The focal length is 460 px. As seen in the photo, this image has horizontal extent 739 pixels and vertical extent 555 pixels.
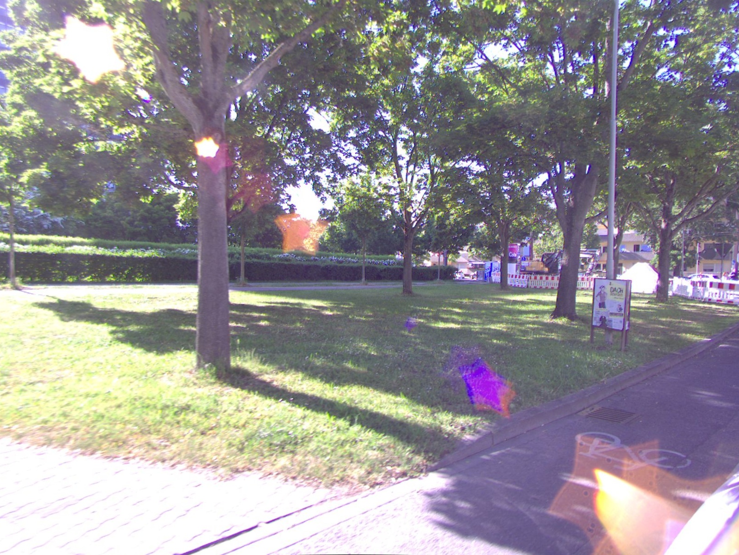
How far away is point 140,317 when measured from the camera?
1114 cm

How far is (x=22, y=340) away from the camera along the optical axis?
729 cm

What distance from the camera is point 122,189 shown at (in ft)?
32.1

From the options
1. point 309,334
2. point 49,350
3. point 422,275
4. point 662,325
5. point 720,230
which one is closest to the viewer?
point 49,350

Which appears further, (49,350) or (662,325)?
(662,325)

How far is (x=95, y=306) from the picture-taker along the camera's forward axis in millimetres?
13418

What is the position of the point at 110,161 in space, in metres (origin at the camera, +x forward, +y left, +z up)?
(10.79, 6.24, 2.67)

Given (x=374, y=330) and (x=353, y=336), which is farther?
(x=374, y=330)

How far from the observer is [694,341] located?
9.36 meters

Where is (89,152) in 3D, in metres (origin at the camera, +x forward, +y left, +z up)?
(10.28, 6.42, 2.75)

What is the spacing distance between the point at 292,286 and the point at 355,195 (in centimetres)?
618

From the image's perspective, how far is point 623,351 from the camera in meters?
7.82

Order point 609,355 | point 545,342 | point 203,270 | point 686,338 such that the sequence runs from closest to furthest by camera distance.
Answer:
point 203,270
point 609,355
point 545,342
point 686,338

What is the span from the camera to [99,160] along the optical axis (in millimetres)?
10658

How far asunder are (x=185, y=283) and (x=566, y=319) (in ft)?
61.8

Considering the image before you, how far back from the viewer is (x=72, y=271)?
20901 millimetres

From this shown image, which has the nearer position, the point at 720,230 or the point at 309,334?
the point at 309,334

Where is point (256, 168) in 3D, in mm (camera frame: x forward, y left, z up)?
(9852, 2468, 2277)

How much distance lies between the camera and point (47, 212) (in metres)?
10.3

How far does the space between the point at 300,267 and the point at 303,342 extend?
24293 millimetres

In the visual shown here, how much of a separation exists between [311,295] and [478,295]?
322 inches

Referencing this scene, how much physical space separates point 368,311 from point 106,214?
1339 inches

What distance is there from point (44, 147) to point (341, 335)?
882 cm
